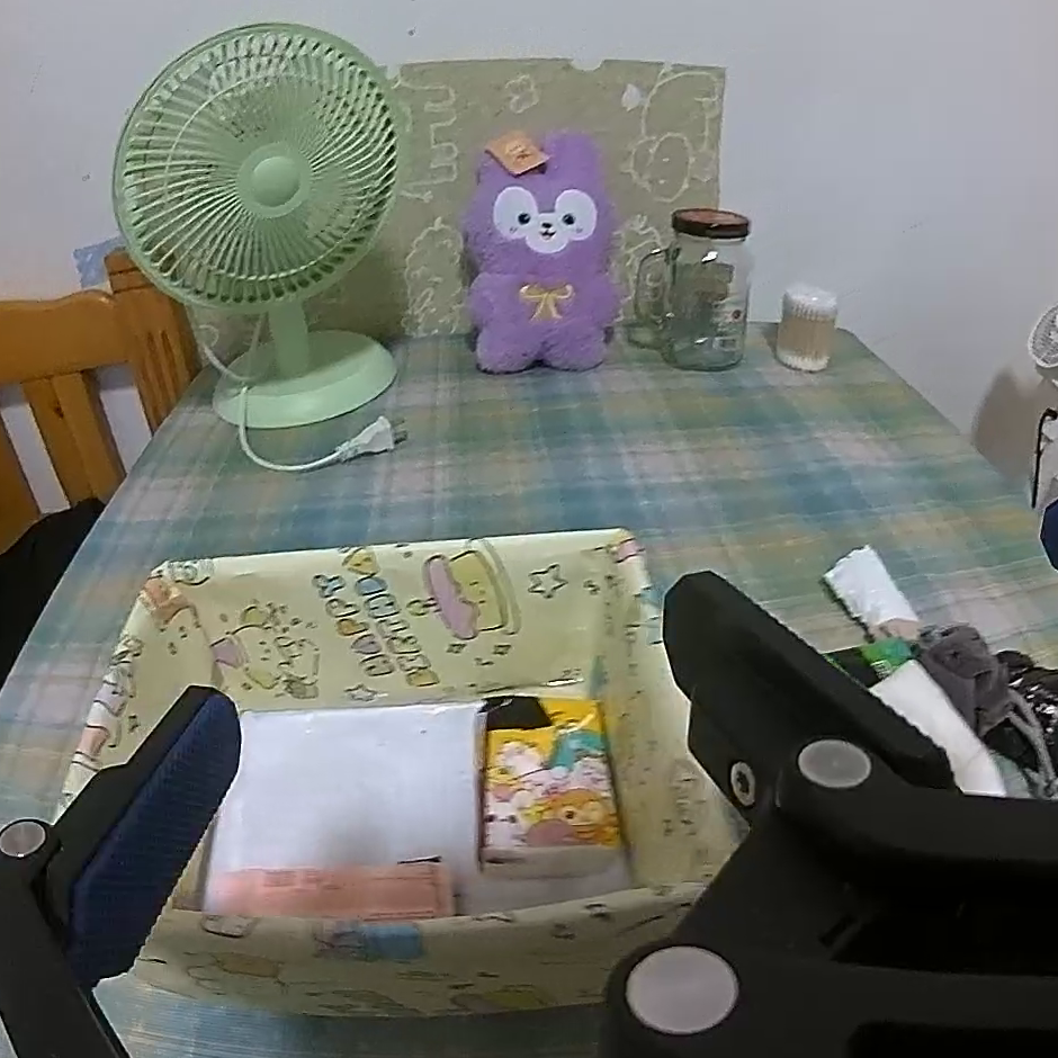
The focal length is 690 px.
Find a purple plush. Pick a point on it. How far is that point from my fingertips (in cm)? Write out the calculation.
Where the fingertips would meet: at (520, 675), depth ≈ 13.1 cm
Purple plush: at (544, 261), depth ≈ 57.8 cm
Ahead = object depth - fingertip depth = 57.8 - 13.1 = 44.7 cm
Right of the fingertips ≈ 2.0 cm
Down from the fingertips ≈ -23.8 cm
Total distance = √(ahead² + right² + down²) = √(44.7² + 2.0² + (-23.8)²) = 50.7 cm
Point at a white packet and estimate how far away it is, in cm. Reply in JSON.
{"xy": [347, 779], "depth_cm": 27.6}
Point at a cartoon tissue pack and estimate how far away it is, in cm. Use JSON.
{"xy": [549, 779], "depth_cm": 24.9}
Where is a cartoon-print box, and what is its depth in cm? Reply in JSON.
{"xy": [403, 610], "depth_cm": 27.5}
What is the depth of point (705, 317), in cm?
59.1
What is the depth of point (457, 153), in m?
0.608
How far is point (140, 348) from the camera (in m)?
0.642
